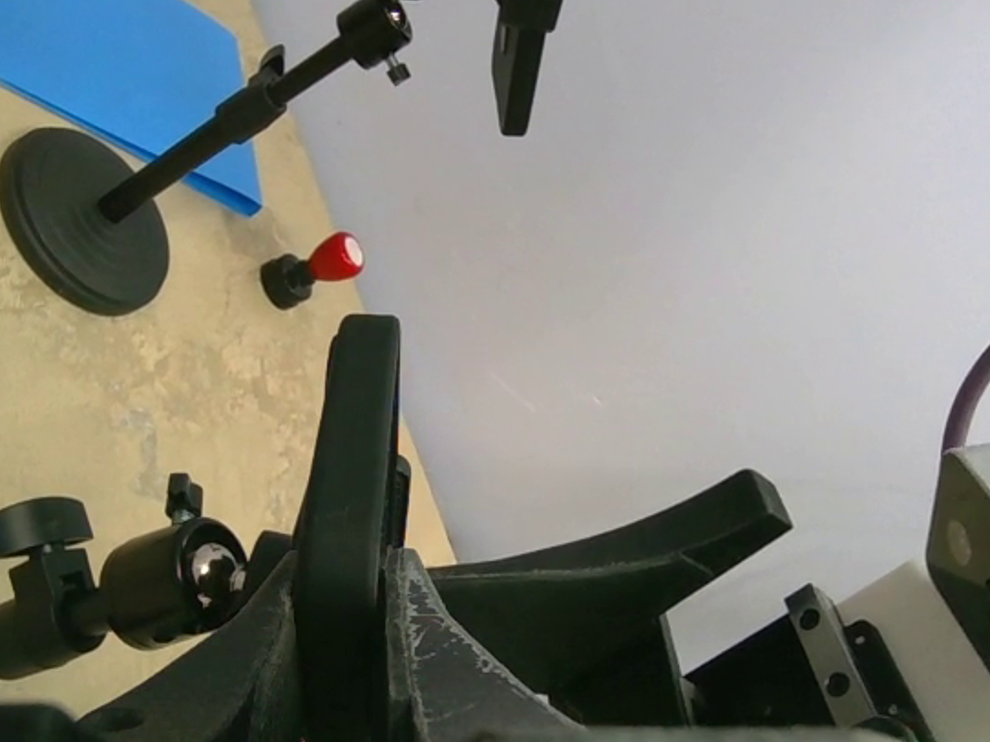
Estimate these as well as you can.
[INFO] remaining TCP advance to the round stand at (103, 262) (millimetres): 287
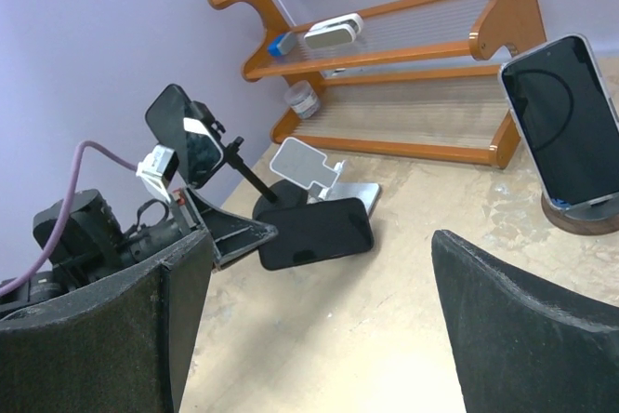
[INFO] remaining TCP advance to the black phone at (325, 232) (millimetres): 208
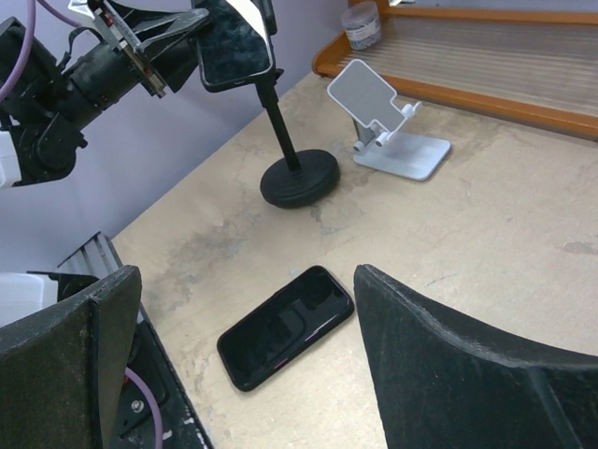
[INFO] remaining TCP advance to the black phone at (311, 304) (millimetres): 128
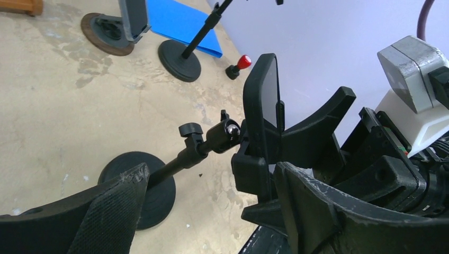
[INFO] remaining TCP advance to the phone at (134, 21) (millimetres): 305
